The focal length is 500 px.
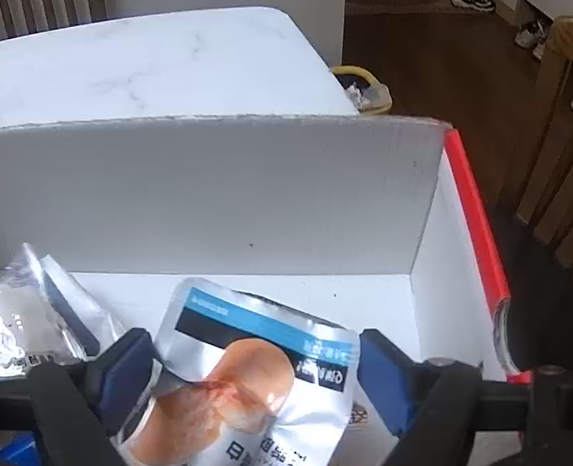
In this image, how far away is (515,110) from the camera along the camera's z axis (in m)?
1.76

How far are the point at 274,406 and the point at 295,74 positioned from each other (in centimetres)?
37.1

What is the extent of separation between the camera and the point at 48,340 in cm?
17.6

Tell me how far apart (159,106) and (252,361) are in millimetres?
327

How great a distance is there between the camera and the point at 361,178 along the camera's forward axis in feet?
0.79

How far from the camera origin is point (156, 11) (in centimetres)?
114.8

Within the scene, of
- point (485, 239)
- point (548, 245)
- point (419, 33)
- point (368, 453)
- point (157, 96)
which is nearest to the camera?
point (485, 239)

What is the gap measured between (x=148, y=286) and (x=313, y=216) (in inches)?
4.20

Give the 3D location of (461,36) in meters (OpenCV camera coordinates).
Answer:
(0.836, -0.917, 2.151)

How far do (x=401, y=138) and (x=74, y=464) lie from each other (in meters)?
0.20

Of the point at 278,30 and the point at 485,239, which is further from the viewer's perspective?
the point at 278,30

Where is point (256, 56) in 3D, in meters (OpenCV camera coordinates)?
(-0.029, -0.173, 0.475)

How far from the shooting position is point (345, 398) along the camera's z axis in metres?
0.14

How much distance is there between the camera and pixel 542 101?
2.142 ft

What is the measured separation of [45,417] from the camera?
70mm

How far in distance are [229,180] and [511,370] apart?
15.5 centimetres

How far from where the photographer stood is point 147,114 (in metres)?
0.41

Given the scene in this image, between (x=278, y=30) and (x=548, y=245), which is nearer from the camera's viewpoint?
(x=278, y=30)

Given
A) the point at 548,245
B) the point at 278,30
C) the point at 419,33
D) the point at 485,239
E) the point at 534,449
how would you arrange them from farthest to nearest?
the point at 419,33
the point at 548,245
the point at 278,30
the point at 485,239
the point at 534,449

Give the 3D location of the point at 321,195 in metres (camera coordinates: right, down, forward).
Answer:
(0.017, -0.018, 0.250)

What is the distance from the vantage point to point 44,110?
1.374ft

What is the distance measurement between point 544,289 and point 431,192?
1.770ft

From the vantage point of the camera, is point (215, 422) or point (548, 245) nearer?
point (215, 422)
